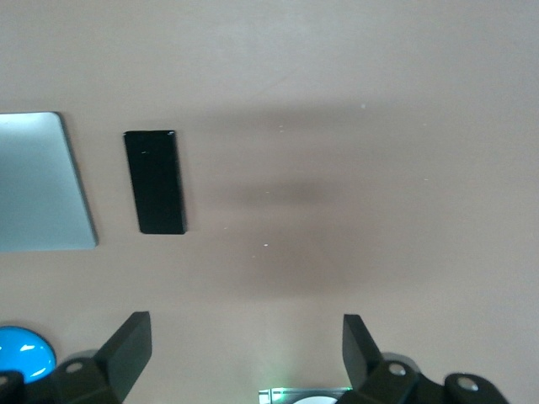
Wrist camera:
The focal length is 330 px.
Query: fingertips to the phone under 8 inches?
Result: nope
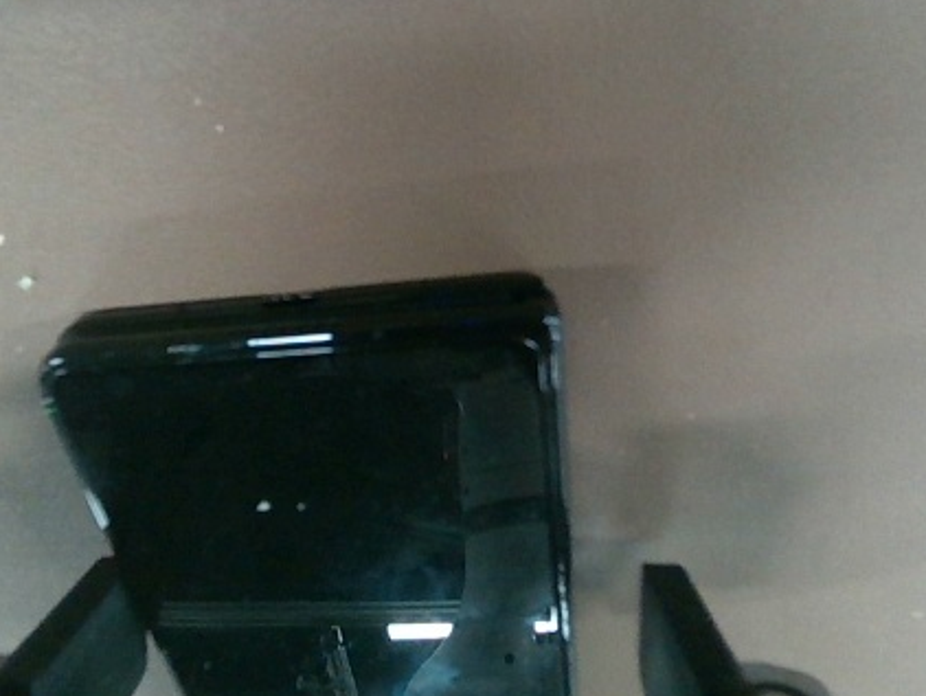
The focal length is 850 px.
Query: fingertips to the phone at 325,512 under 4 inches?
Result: yep
